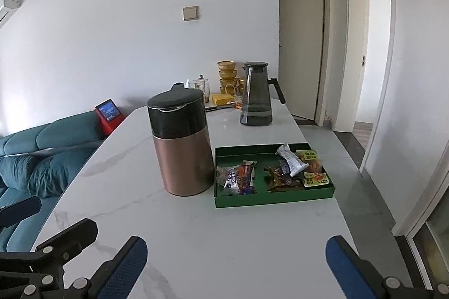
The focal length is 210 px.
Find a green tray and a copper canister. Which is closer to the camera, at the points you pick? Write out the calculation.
Green tray: at (228, 157), depth ≈ 65.4 cm
Copper canister: at (176, 112), depth ≈ 40.0 cm
Compare the depths: 40.0 < 65.4
Closer: copper canister
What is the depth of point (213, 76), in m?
1.121
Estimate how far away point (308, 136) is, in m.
2.367
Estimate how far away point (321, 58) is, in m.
2.159
